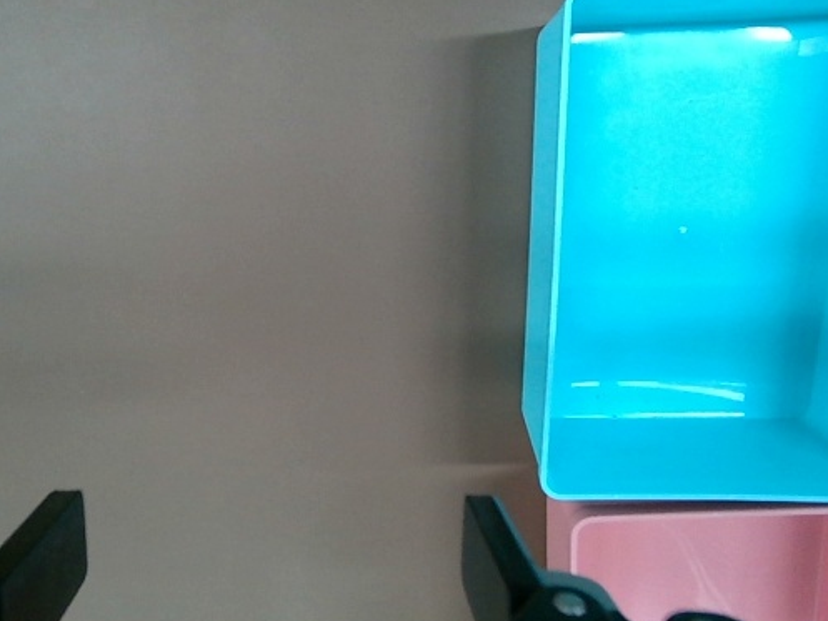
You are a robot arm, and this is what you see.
To line the gripper up with the blue bin at (545, 290), it should move 6.2 inches right and 0.8 inches up.
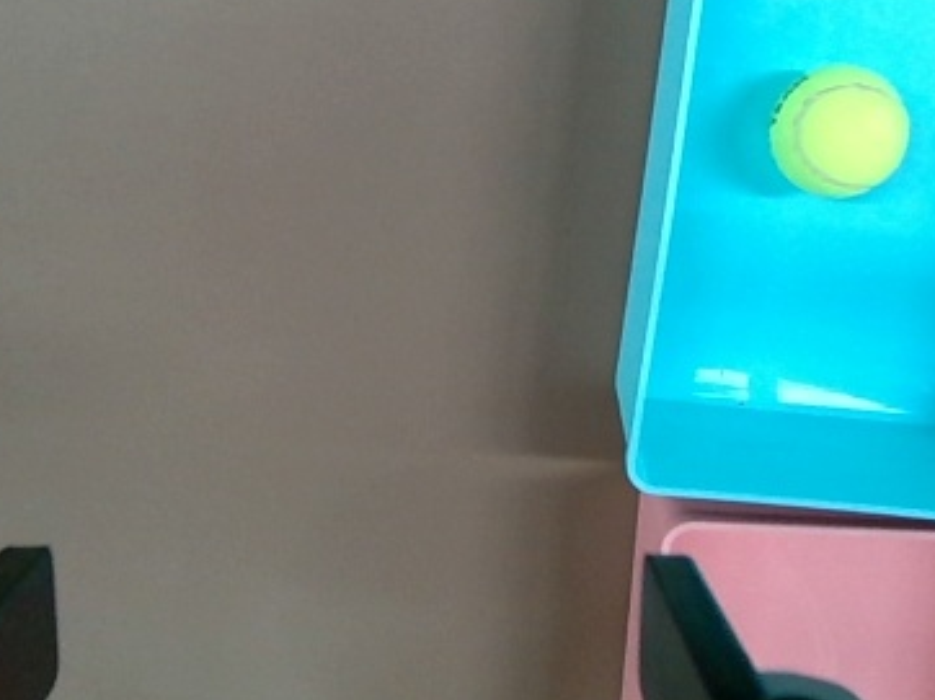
To line the gripper up with the ball at (840, 133), it should move 8.5 inches right and 2.4 inches up.
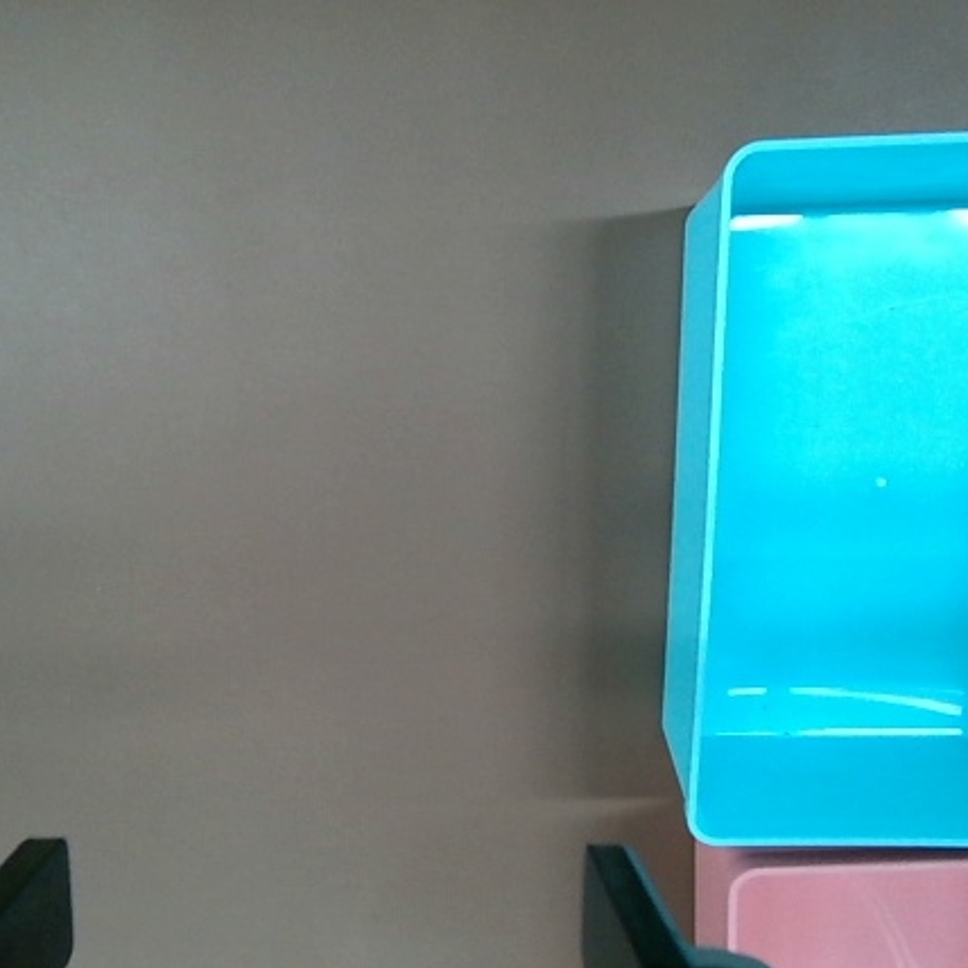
To line the gripper up with the bin at (885, 566), it should move 11.4 inches right and 0.4 inches up.
